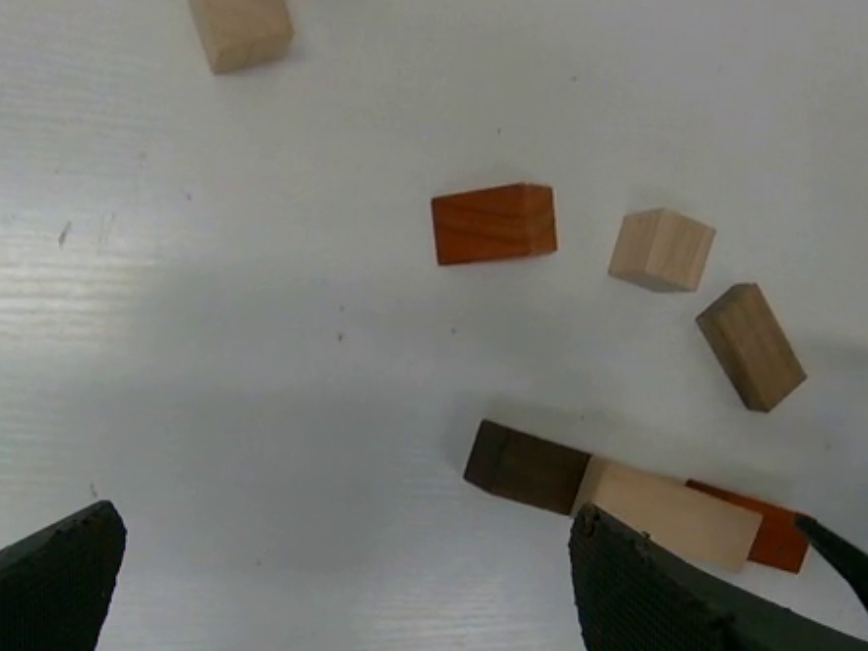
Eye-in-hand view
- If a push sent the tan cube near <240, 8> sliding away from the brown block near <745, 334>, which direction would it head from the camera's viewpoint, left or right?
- left
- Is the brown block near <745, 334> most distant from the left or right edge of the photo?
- left
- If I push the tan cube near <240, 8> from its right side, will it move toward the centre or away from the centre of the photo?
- away from the centre
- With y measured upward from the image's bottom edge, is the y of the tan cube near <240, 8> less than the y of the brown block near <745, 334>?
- no
